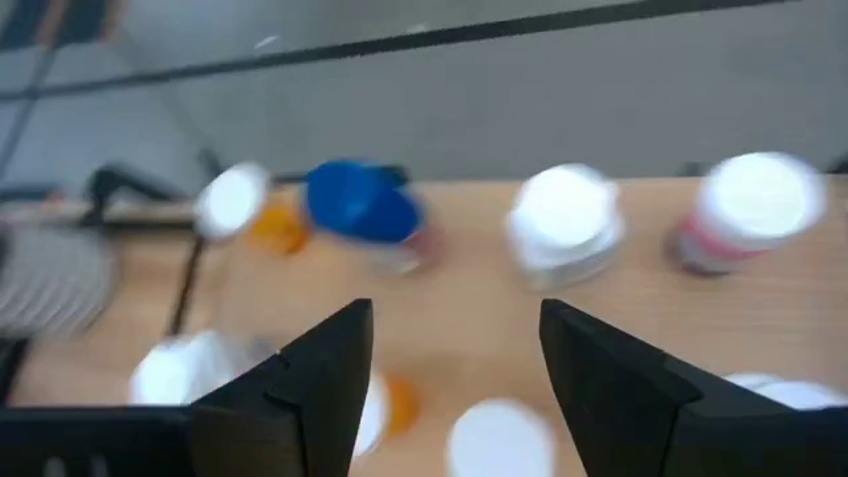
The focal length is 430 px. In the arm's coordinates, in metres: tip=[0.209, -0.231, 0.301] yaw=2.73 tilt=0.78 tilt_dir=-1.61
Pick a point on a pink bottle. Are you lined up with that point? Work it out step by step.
Pink bottle: pixel (749, 206)
Going straight down, the gripper lands at: (532, 362)
Offset right in the image ≈ 0.101 m
Offset up in the image ≈ 0.055 m
Image right, in the arm's axes = (cos(yaw), sin(yaw)) = (cos(2.73), sin(2.73)) = (-0.916, 0.400)
Image up, in the arm's axes = (-sin(yaw), cos(yaw)) = (-0.400, -0.916)
Move = offset right × image right + offset up × image up = 0.101 × (-0.916, 0.400) + 0.055 × (-0.400, -0.916) = (-0.115, -0.010) m
New position = tip + move = (0.209, -0.231) + (-0.115, -0.010) = (0.094, -0.241) m
Length of the move = √((-0.115)² + (-0.010)²) = 0.115 m
Lined up (within 0.02 m)? 0.115 ≥ 0.02, so no
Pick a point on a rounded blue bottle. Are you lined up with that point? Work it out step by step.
Rounded blue bottle: pixel (358, 200)
Going straight down, the gripper lands at: (532, 362)
Offset right in the image ≈ -0.070 m
Offset up in the image ≈ 0.074 m
Image right, in the arm's axes = (cos(yaw), sin(yaw)) = (cos(2.73), sin(2.73)) = (-0.916, 0.400)
Image up, in the arm's axes = (-sin(yaw), cos(yaw)) = (-0.400, -0.916)
Move = offset right × image right + offset up × image up = -0.070 × (-0.916, 0.400) + 0.074 × (-0.400, -0.916) = (0.035, -0.096) m
New position = tip + move = (0.209, -0.231) + (0.035, -0.096) = (0.244, -0.327) m
Length of the move = √(0.035² + (-0.096)²) = 0.102 m
Lined up (within 0.02 m)? 0.102 ≥ 0.02, so no
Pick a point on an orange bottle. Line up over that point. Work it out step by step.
Orange bottle: pixel (245, 206)
Going straight down, the gripper lands at: (532, 362)
Offset right in the image ≈ -0.162 m
Offset up in the image ≈ 0.094 m
Image right, in the arm's axes = (cos(yaw), sin(yaw)) = (cos(2.73), sin(2.73)) = (-0.916, 0.400)
Image up, in the arm's axes = (-sin(yaw), cos(yaw)) = (-0.400, -0.916)
Move = offset right × image right + offset up × image up = -0.162 × (-0.916, 0.400) + 0.094 × (-0.400, -0.916) = (0.111, -0.151) m
New position = tip + move = (0.209, -0.231) + (0.111, -0.151) = (0.320, -0.382) m
Length of the move = √(0.111² + (-0.151)²) = 0.187 m
Lined up before the move (within 0.02 m)? 0.187 ≥ 0.02, so no
